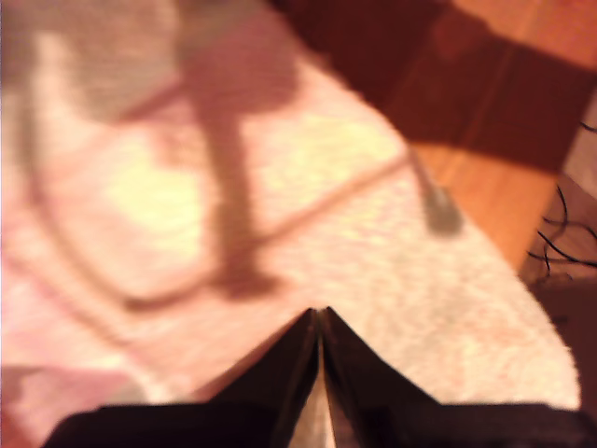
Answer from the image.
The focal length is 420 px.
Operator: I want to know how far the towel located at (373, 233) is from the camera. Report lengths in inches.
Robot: 6.5 in
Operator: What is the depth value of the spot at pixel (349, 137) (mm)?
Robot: 165 mm
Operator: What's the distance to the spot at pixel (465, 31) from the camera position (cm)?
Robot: 18.9 cm
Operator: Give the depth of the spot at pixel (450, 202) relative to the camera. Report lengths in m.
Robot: 0.175 m
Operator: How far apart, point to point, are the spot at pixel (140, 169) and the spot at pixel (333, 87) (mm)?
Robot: 78 mm
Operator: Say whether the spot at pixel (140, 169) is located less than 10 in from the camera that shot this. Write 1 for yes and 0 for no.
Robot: 1
